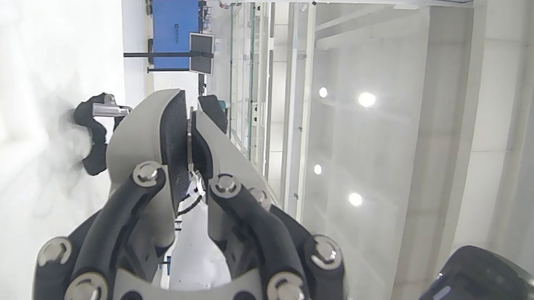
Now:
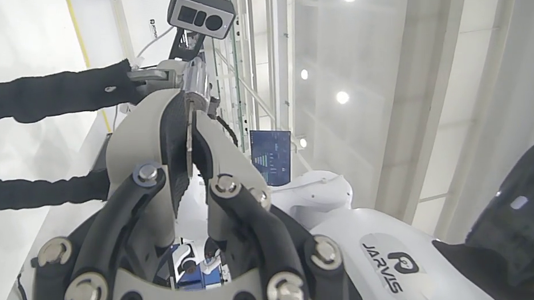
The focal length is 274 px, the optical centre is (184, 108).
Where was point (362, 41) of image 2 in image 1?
[376, 146]
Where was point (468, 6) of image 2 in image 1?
[479, 127]
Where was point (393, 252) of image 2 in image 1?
out of view
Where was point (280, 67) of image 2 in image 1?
[294, 158]
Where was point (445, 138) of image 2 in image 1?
hidden
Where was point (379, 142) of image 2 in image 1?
[391, 254]
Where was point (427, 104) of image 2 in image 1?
[442, 220]
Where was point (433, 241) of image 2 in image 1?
out of view
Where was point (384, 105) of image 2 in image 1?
[397, 214]
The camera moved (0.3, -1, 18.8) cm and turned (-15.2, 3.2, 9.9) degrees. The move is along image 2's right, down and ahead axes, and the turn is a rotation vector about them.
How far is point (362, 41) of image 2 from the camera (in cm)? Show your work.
Match in image 1: (376, 146)
Lens distortion: small
With the camera's turn undone = (376, 146) rotated by (15.2, -3.2, -9.9) degrees = (354, 41)
Parallax in x = 354 - 362 = -8 px, too small to triangulate
Depth ~ 418.6 cm
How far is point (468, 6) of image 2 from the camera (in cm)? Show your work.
Match in image 1: (479, 127)
Lens distortion: too large to triangulate
Depth ~ 313.7 cm
